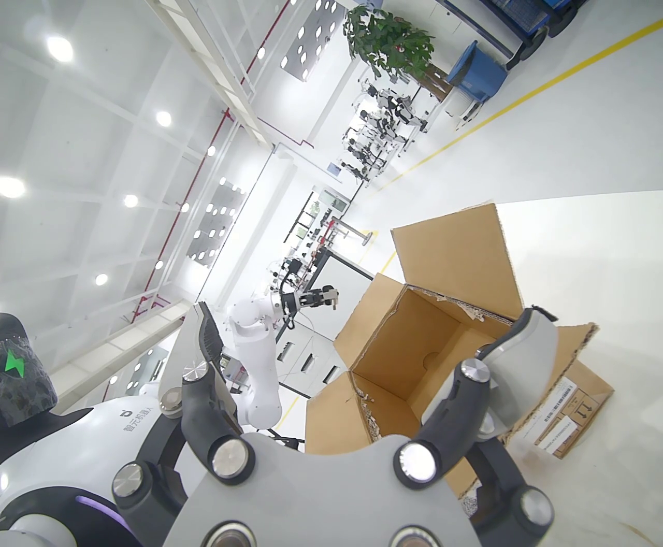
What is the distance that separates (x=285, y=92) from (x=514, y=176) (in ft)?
14.521

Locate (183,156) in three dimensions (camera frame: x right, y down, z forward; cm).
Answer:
(-241.7, -152.1, 372.5)

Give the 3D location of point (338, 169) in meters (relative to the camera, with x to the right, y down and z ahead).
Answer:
(-0.055, -1.706, 4.917)

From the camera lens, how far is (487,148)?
7.447ft

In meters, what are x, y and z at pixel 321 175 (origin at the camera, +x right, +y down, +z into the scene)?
(-0.374, -1.585, 4.904)

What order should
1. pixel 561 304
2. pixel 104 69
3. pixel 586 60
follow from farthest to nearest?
pixel 104 69 > pixel 586 60 > pixel 561 304

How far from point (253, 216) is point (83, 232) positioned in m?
2.580

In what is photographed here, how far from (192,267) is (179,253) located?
40.9 centimetres

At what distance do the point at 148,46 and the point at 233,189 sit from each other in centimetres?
258.1

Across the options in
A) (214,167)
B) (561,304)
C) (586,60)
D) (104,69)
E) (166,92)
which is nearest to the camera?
(561,304)

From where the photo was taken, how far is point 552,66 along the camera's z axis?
77.58 inches

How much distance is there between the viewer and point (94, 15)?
6.053ft

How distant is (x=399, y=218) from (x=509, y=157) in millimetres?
1398

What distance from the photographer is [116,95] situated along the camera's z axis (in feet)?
7.899

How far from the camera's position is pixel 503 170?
1891 millimetres

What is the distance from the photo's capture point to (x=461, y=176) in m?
2.460

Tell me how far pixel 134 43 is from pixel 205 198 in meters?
2.506

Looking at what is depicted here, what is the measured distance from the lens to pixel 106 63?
7.100ft

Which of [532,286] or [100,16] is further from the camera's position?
[100,16]

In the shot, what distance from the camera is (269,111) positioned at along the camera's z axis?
4.668m

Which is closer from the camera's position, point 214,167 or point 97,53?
point 97,53

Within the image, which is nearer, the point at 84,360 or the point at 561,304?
the point at 561,304

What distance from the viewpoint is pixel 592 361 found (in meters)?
0.310
